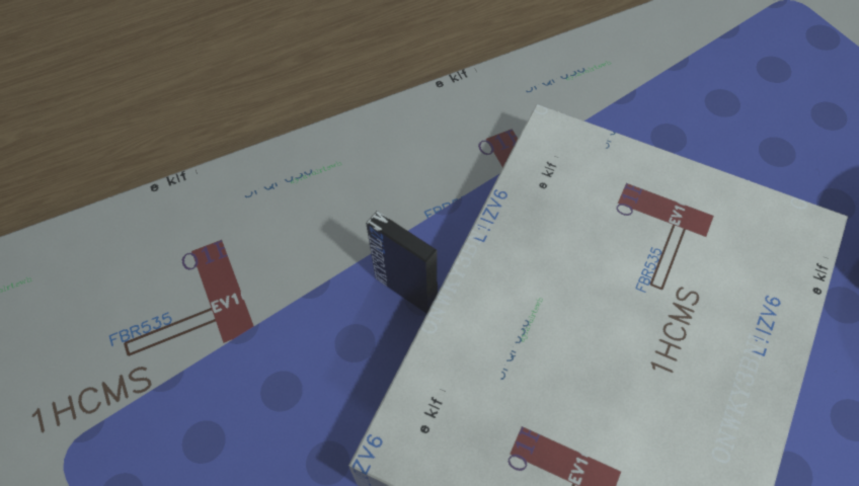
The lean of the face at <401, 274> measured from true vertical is 0°.
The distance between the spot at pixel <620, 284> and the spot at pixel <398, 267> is 0.104 m.
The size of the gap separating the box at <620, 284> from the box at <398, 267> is 0.005 m.
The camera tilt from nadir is 28°.
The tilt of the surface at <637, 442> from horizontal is 0°.
